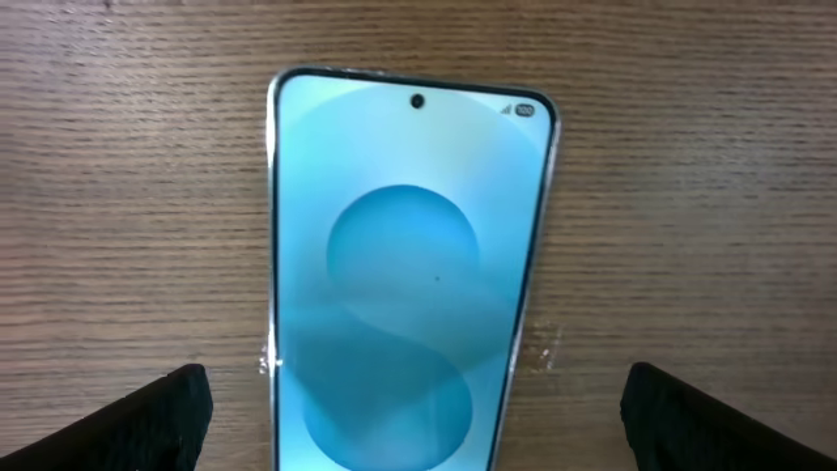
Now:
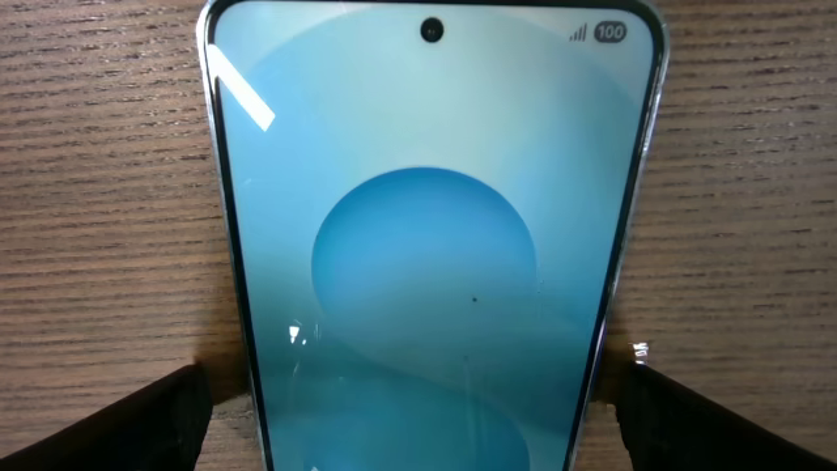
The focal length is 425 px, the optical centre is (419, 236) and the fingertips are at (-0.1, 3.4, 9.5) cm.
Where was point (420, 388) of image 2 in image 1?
[395, 346]
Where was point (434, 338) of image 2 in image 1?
[408, 307]
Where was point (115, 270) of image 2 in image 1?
[176, 248]
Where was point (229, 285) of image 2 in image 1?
[261, 263]
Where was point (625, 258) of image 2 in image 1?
[539, 257]
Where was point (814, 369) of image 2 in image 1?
[675, 347]
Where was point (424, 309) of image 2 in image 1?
[402, 285]
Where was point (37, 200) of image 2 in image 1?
[128, 193]
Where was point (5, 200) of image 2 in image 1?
[105, 192]
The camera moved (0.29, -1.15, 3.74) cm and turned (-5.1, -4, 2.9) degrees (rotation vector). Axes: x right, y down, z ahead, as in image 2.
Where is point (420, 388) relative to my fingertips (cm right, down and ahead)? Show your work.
Same point in image 1: (395, 346)
Lens distortion: small
Corrected for the turn = (395, 346) rotated by (5.1, 4, -2.9) degrees = (429, 307)
Parallax in y = 307 - 388 = -81 px
Pixels from centre = 307 - 236 = 71 px
Depth = (focal length * move down - pixels from centre * move ahead) / parallax = (425 * (-1.15) - 71 * 3.74) / (-81) = (-488.75 - 265.54) / (-81) = -754.29 / (-81) = 9.3 cm
Right of the camera = (x - centre x) * depth / focal length = (420 - 419) * 9.3 / 425 = 0.0 cm
Down from the camera = (y - centre y) * depth / focal length = (388 - 236) * 9.3 / 425 = 3.3 cm
Offset = (right, down, depth) - fingertips = (0.0, 3.3, 9.3) - (-0.1, 3.4, 9.5) = (0.1, -0.1, -0.2) cm
Between the fingers? yes
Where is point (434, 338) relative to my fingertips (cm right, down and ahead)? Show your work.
Same point in image 1: (408, 307)
Lens distortion: small
Corrected for the turn = (408, 307) rotated by (5.1, 4, -2.9) degrees = (440, 268)
Parallax in y = 268 - 338 = -70 px
Pixels from centre = 268 - 236 = 32 px
Depth = (focal length * move down - pixels from centre * move ahead) / parallax = (425 * (-1.15) - 32 * 3.74) / (-70) = (-488.75 - 119.68) / (-70) = -608.43 / (-70) = 8.7 cm
Right of the camera = (x - centre x) * depth / focal length = (434 - 419) * 8.7 / 425 = 0.3 cm
Down from the camera = (y - centre y) * depth / focal length = (338 - 236) * 8.7 / 425 = 2.1 cm
Offset = (right, down, depth) - fingertips = (0.3, 2.1, 8.7) - (-0.1, 3.4, 9.5) = (0.4, -1.3, -0.8) cm
Between the fingers? maybe
